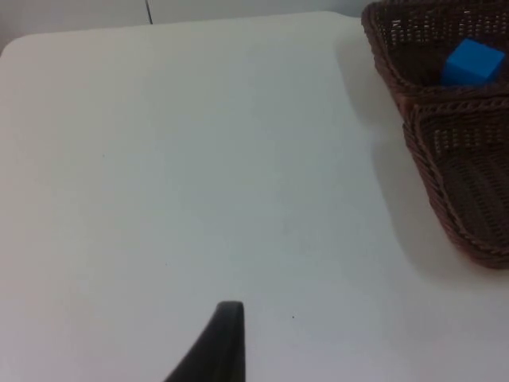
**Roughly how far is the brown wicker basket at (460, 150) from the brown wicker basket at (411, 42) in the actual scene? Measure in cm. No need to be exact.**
Approximately 20 cm.

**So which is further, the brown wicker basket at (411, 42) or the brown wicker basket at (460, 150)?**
The brown wicker basket at (411, 42).

